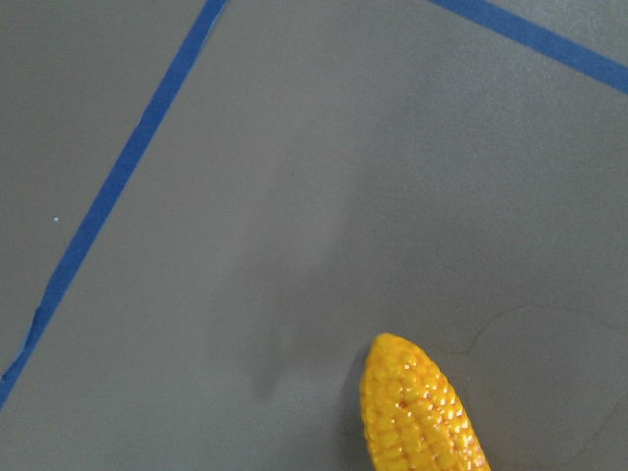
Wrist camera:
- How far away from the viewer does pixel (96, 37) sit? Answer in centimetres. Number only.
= 21.7
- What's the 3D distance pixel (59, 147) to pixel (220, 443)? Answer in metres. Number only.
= 0.158
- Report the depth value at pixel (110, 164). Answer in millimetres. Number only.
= 214
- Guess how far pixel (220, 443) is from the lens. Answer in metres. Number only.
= 0.204
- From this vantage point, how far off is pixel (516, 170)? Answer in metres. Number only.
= 0.193
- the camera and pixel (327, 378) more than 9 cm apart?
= Yes
